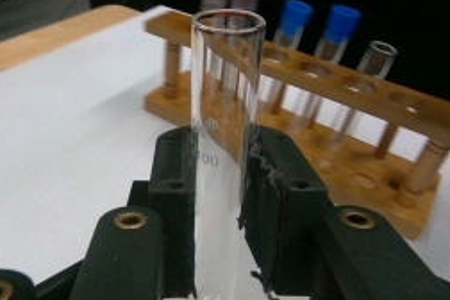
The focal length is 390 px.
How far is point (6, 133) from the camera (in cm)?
32.2
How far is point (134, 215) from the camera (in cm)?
7.2
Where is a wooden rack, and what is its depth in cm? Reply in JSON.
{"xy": [377, 181], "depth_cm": 28.3}
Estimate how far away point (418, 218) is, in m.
0.256
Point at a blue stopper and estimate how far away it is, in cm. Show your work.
Position in the image: (345, 16)
Opposite edges: (337, 41), (346, 8)
Size in pixels = sqrt((346 - 337)^2 + (41 - 8)^2) = 34 px
Actual size: about 2.0 cm
Depth = focal length * actual size / size in pixels = 390 * 2.0 / 34 = 22.9 cm
